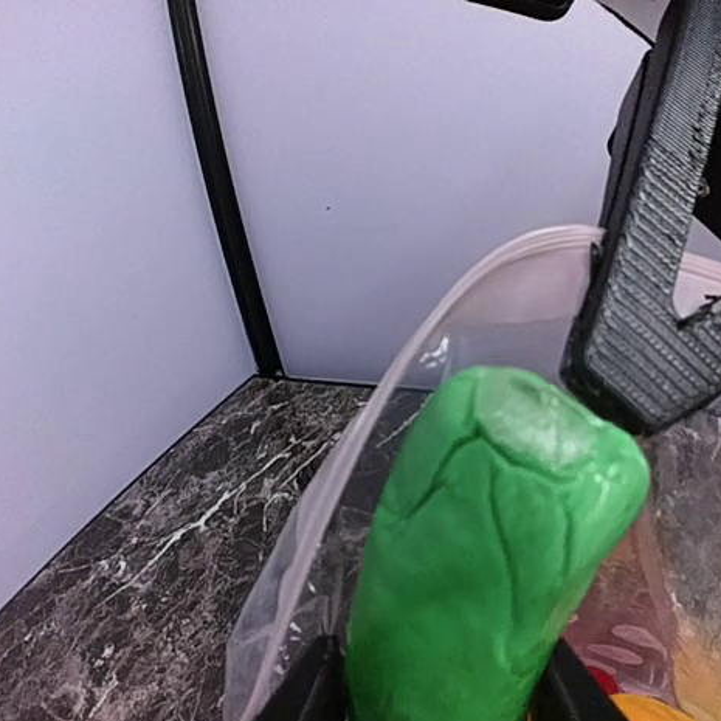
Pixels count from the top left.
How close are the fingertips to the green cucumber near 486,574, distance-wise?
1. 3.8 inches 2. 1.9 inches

2

